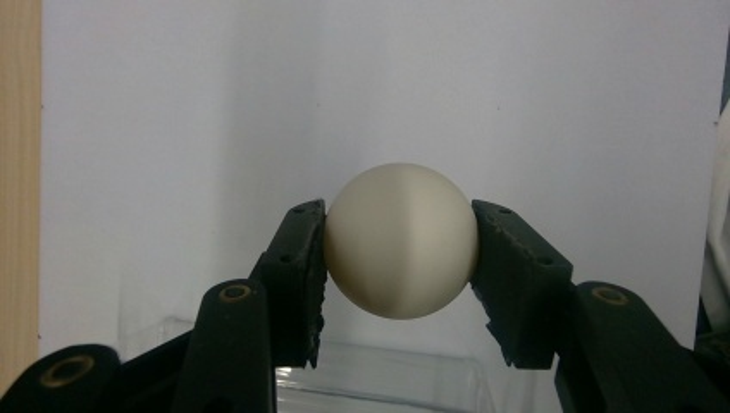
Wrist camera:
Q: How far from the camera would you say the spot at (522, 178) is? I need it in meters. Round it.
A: 0.25 m
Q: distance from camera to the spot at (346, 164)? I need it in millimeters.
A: 277 mm
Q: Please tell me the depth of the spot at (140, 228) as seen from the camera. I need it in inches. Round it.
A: 12 in
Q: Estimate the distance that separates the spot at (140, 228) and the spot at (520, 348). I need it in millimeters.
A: 331 mm
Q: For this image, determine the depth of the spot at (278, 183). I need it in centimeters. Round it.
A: 29 cm
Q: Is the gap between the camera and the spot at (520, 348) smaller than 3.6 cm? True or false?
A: false
